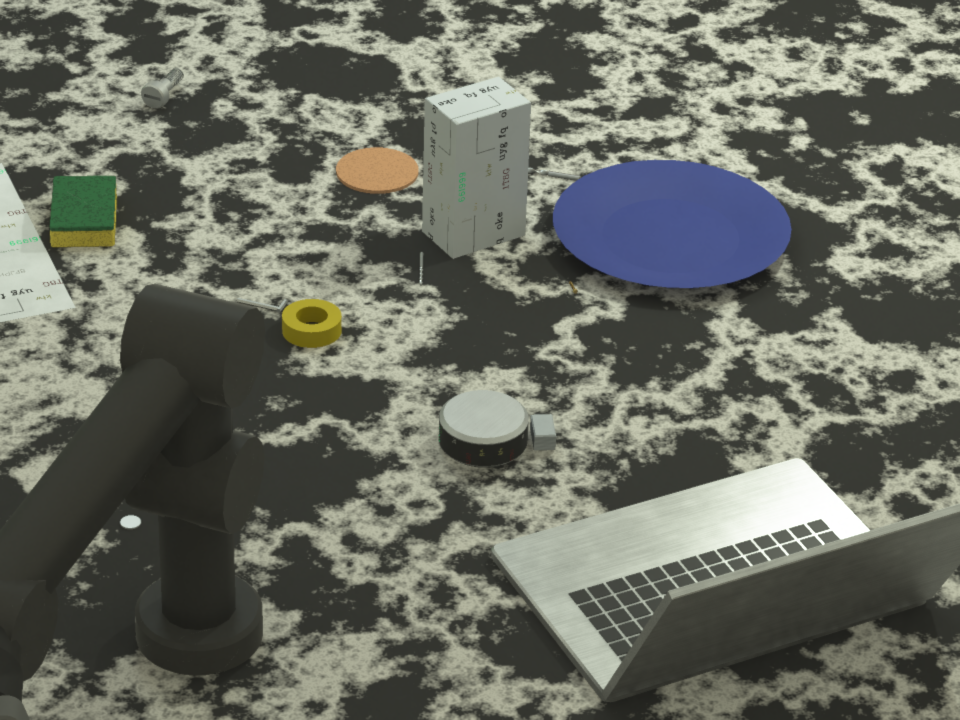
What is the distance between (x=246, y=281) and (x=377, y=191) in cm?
21.9

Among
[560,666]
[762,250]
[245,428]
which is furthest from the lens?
[762,250]

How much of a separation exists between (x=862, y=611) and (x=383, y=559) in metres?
0.43

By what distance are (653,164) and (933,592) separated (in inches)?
29.63

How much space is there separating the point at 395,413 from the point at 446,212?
295mm

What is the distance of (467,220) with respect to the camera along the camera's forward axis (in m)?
3.08

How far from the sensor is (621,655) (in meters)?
2.57

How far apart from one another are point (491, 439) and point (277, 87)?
747mm

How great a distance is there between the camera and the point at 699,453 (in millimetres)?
2835

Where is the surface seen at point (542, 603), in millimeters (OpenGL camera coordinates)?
(55, -215, -2627)

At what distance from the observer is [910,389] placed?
9.615 ft

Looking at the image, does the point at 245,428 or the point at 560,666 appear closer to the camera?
the point at 560,666

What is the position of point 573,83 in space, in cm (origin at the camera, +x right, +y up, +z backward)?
(10.7, 31.7, -340.8)

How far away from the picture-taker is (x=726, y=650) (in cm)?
254.4

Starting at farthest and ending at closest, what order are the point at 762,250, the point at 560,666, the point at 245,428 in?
the point at 762,250
the point at 245,428
the point at 560,666

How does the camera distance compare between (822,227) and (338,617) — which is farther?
(822,227)

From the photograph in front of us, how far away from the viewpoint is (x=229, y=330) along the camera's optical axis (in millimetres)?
2377

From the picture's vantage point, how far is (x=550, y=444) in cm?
282.7

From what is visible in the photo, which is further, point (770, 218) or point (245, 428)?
point (770, 218)

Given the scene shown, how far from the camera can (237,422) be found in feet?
9.36

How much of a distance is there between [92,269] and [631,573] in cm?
72.6

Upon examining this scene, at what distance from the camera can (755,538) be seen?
8.889 ft

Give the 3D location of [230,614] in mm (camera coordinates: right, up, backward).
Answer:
(-215, -219, -2562)
